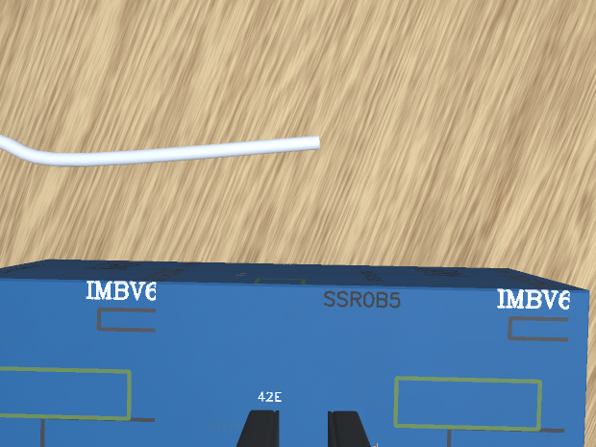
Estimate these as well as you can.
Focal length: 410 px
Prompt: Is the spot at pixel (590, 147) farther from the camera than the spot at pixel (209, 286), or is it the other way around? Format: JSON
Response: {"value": "spot at pixel (590, 147)"}

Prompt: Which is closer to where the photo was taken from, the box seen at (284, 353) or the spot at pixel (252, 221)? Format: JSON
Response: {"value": "box seen at (284, 353)"}

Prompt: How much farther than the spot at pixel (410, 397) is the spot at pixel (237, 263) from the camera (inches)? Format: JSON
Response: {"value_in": 2.0}

